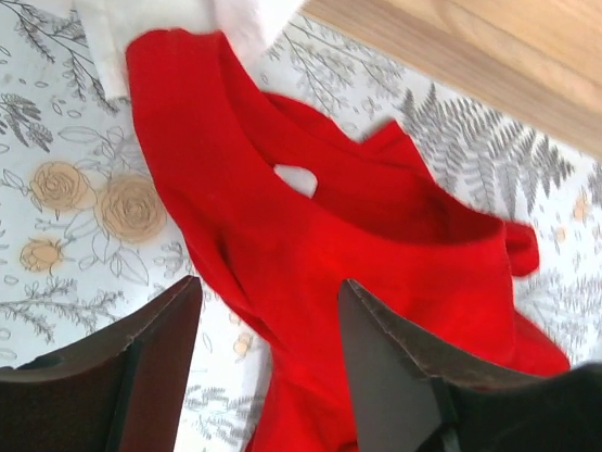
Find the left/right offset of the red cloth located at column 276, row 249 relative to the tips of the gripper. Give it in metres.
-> right 0.004 metres
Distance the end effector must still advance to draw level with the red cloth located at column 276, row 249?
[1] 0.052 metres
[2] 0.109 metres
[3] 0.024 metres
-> 1
